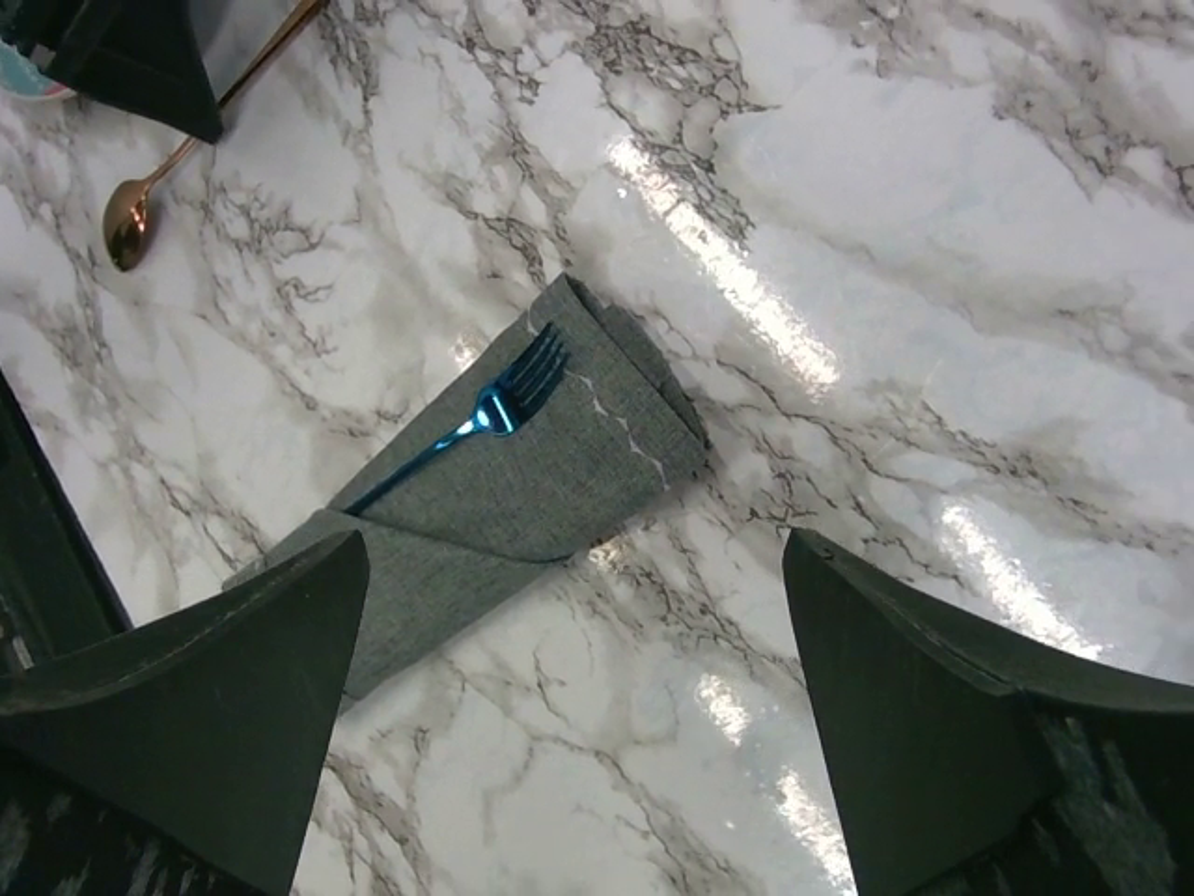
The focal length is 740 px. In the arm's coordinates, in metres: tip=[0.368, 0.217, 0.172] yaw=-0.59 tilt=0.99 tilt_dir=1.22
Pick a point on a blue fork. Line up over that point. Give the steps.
Blue fork: at (515, 396)
Going straight down, the gripper lands at: (716, 527)
Error right in the picture ≈ -0.079 m
Error up in the picture ≈ 0.054 m
Picture right, in the arm's axes = (cos(yaw), sin(yaw)) = (cos(-0.59), sin(-0.59)) = (0.831, -0.556)
Picture up, in the arm's axes = (-sin(yaw), cos(yaw)) = (0.556, 0.831)
Move = error right × picture right + error up × picture up = -0.079 × (0.831, -0.556) + 0.054 × (0.556, 0.831) = (-0.036, 0.089) m
New position = tip + move = (0.368, 0.217) + (-0.036, 0.089) = (0.332, 0.306) m
Length of the move = √((-0.036)² + 0.089²) = 0.096 m
Lined up before the move (within 0.02 m)? 0.096 ≥ 0.02, so no
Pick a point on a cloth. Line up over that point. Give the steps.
Cloth: at (499, 508)
Going straight down, the gripper lands at: (716, 527)
Error right in the picture ≈ -0.086 m
Error up in the picture ≈ 0.008 m
Picture right, in the arm's axes = (cos(yaw), sin(yaw)) = (cos(-0.59), sin(-0.59)) = (0.831, -0.556)
Picture up, in the arm's axes = (-sin(yaw), cos(yaw)) = (0.556, 0.831)
Move = error right × picture right + error up × picture up = -0.086 × (0.831, -0.556) + 0.008 × (0.556, 0.831) = (-0.067, 0.054) m
New position = tip + move = (0.368, 0.217) + (-0.067, 0.054) = (0.301, 0.271) m
Length of the move = √((-0.067)² + 0.054²) = 0.086 m
Lined up before the move (within 0.02 m)? 0.086 ≥ 0.02, so no
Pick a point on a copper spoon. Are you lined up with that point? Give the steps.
Copper spoon: at (125, 213)
Going straight down, the gripper lands at: (716, 527)
Error right in the picture ≈ -0.322 m
Error up in the picture ≈ 0.172 m
Picture right, in the arm's axes = (cos(yaw), sin(yaw)) = (cos(-0.59), sin(-0.59)) = (0.831, -0.556)
Picture up, in the arm's axes = (-sin(yaw), cos(yaw)) = (0.556, 0.831)
Move = error right × picture right + error up × picture up = -0.322 × (0.831, -0.556) + 0.172 × (0.556, 0.831) = (-0.172, 0.322) m
New position = tip + move = (0.368, 0.217) + (-0.172, 0.322) = (0.196, 0.539) m
Length of the move = √((-0.172)² + 0.322²) = 0.365 m
Lined up (within 0.02 m)? 0.365 ≥ 0.02, so no
